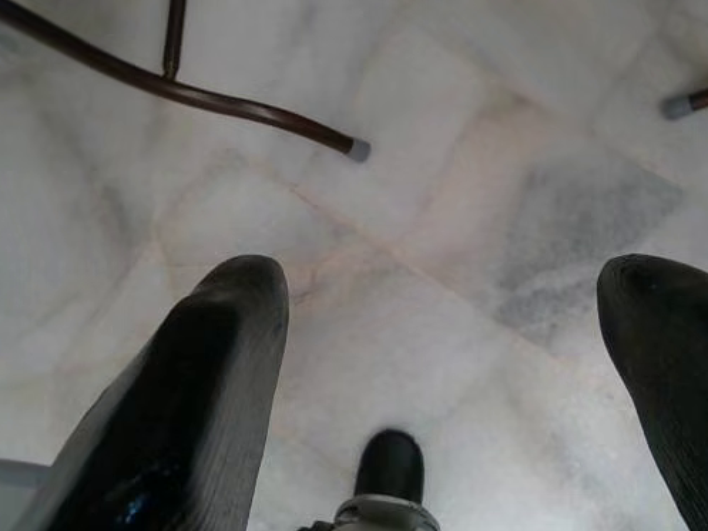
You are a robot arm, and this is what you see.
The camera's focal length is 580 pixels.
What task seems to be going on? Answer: Unclear, perhaps moving over a bare floor
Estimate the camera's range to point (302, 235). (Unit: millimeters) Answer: 698 millimeters
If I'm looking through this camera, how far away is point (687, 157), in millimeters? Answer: 669 millimeters
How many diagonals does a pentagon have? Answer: A pentagon has five diagonals.
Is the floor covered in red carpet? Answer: No, the floor is pale, marble-like tile, not red carpet.
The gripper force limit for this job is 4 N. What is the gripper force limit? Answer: The gripper force limit is 4 N.
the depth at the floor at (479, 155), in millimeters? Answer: 693 millimeters
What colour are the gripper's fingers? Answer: The gripper's fingers are black.
